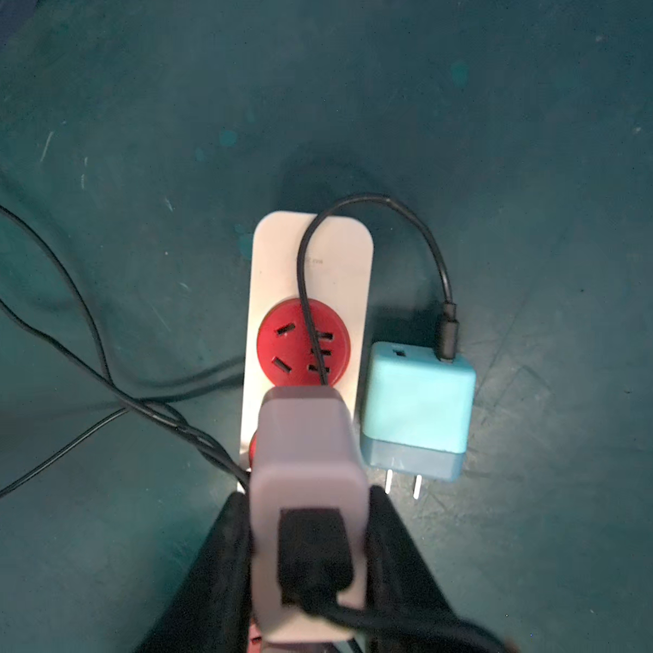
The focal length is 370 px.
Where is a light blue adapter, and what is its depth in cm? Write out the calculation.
Location: (417, 419)
Edge pixels: (361, 411), (469, 427)
Size in the image = sqrt((469 - 361)^2 + (427 - 411)^2) = 109 px
Real size ≈ 4.3 cm
Depth = focal length * real size / size in the image = 370 * 4.3 / 109 = 14.6 cm
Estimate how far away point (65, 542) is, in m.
0.219
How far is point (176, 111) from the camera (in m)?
0.166
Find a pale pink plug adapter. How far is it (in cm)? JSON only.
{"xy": [305, 451], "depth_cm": 8.0}
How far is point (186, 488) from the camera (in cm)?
20.1
